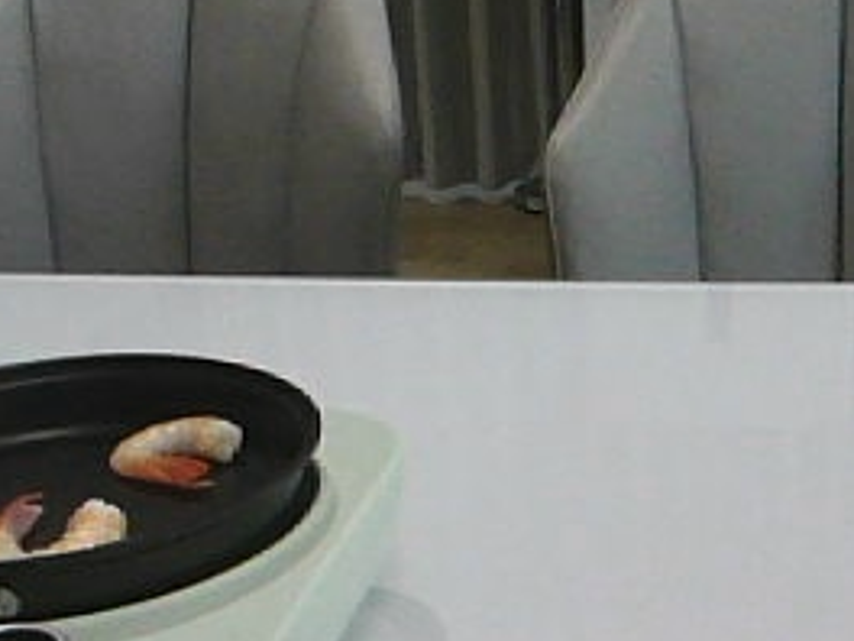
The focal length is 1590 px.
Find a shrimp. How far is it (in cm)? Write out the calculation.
Location: (173, 451)
Edge pixels: (114, 451), (237, 451)
Size in pixels = 237 - 114 = 123 px
Actual size: about 4.1 cm
Distance from the camera = focal length * actual size / size in pixels = 1590 * 4.1 / 123 = 53.0 cm
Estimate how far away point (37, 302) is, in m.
0.91
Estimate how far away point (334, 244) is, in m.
1.42
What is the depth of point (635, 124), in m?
1.28
